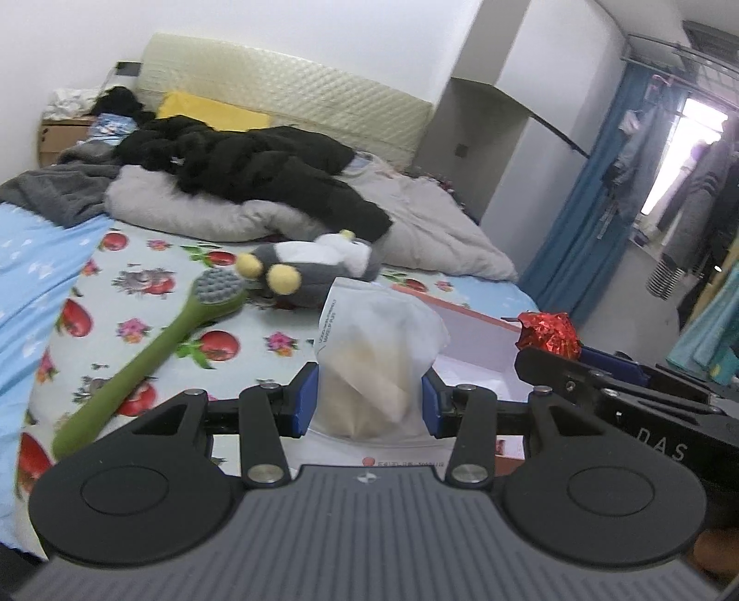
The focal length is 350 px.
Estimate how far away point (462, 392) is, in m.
0.11
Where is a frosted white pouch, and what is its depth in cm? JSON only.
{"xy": [381, 358], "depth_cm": 13.8}
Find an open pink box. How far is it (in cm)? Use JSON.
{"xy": [481, 345], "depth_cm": 68.1}
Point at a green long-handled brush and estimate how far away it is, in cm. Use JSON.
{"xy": [153, 358], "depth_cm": 41.5}
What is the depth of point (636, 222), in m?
1.51
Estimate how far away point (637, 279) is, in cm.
192.6
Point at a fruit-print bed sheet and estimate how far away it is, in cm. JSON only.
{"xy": [153, 264], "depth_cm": 60.0}
